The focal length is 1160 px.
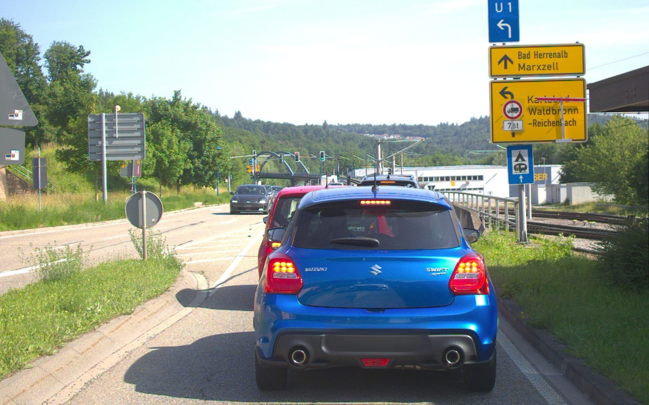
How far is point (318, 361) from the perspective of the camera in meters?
8.10

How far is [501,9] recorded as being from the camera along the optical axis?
2188 centimetres

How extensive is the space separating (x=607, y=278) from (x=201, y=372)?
24.5ft

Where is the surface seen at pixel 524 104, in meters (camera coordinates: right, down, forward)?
(3.79, -1.76, 21.74)

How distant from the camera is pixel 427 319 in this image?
781 centimetres

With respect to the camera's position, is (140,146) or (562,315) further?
(140,146)

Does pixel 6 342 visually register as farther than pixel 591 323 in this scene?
No

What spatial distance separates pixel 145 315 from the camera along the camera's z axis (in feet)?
39.5

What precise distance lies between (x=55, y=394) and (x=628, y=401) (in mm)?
3938

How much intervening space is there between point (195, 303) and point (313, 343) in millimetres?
6698

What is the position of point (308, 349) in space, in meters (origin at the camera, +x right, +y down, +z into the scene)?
(-0.10, 1.01, 7.83)

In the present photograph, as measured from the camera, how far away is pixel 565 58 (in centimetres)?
2167

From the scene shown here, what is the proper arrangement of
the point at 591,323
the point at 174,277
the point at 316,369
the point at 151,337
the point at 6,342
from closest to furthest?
the point at 316,369 → the point at 6,342 → the point at 591,323 → the point at 151,337 → the point at 174,277

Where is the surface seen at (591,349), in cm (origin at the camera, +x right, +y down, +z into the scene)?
(216, 120, 930)

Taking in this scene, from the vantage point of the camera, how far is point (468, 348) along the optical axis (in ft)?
25.5

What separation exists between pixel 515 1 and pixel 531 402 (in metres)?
14.8

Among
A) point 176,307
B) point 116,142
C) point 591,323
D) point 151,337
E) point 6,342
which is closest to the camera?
point 6,342

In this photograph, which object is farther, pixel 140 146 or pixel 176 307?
pixel 140 146

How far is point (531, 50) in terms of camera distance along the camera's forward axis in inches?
856

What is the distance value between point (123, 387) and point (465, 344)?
2.67 metres

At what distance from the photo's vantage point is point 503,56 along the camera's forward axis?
21.8 meters

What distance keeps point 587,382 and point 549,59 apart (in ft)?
46.0

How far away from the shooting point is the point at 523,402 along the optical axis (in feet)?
26.8
